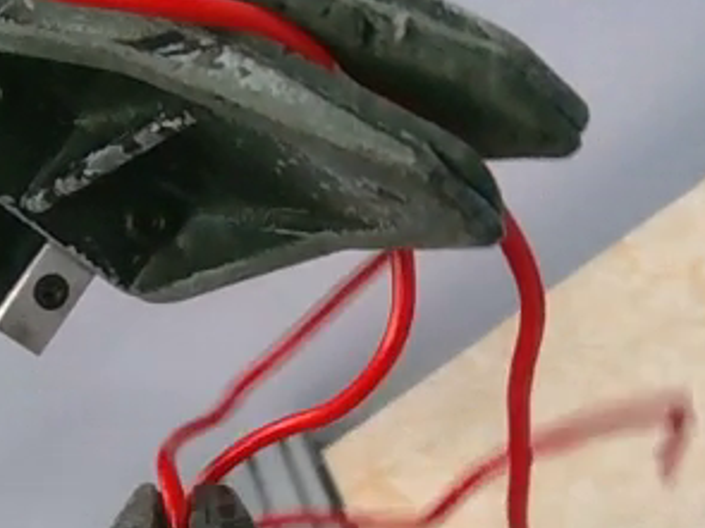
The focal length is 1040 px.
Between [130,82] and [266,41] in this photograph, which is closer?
[266,41]

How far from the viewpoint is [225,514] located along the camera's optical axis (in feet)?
0.407

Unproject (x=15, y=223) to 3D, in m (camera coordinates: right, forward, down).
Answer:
(-0.056, 0.169, -0.007)

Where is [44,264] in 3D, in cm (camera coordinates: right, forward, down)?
(-5.0, 16.4, 0.0)

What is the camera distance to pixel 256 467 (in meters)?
0.797

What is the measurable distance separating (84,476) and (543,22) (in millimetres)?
467

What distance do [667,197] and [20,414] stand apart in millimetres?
508

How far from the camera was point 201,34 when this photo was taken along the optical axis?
0.105 meters

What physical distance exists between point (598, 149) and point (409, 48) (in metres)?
0.698

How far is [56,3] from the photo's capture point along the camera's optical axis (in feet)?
0.360

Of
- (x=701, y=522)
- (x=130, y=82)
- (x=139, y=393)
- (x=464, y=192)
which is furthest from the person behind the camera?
(x=139, y=393)

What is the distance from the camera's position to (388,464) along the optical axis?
73.1 cm

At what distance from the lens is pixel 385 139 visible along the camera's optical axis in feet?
0.325

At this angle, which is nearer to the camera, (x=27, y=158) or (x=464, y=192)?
(x=464, y=192)

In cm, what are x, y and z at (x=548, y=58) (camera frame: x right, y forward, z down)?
(12.9, 73.5, -13.7)

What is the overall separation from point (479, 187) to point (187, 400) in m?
0.698

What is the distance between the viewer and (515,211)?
779mm

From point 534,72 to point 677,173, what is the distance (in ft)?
2.424

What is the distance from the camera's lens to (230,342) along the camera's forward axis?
765mm

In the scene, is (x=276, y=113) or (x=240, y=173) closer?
(x=276, y=113)

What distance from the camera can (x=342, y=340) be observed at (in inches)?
31.32

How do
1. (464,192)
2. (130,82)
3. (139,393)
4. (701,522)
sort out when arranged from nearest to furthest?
(464,192) < (130,82) < (701,522) < (139,393)

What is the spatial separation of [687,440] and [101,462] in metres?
0.421
